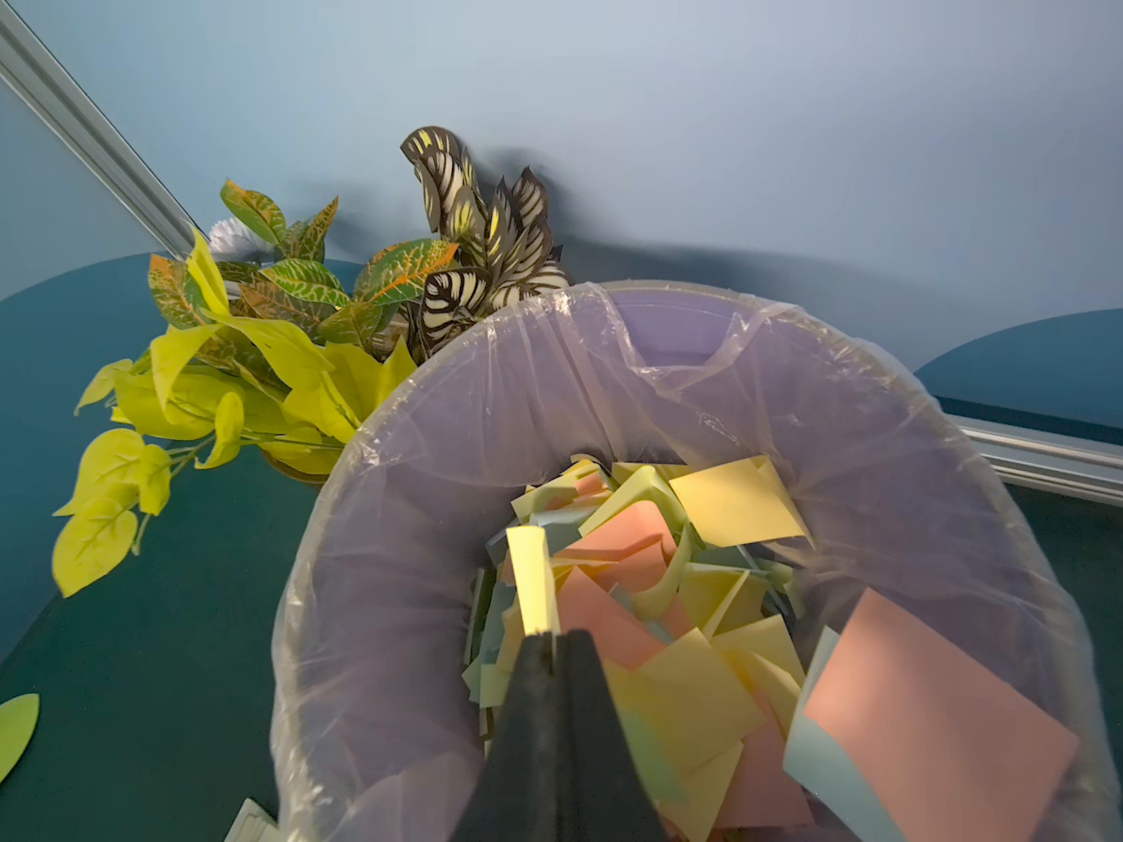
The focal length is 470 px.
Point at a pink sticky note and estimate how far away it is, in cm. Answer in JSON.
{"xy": [961, 756], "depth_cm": 13.1}
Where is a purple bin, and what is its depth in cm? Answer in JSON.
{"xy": [634, 370], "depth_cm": 24.3}
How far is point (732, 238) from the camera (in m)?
0.341
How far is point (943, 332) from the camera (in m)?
0.351
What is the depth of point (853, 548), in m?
0.217
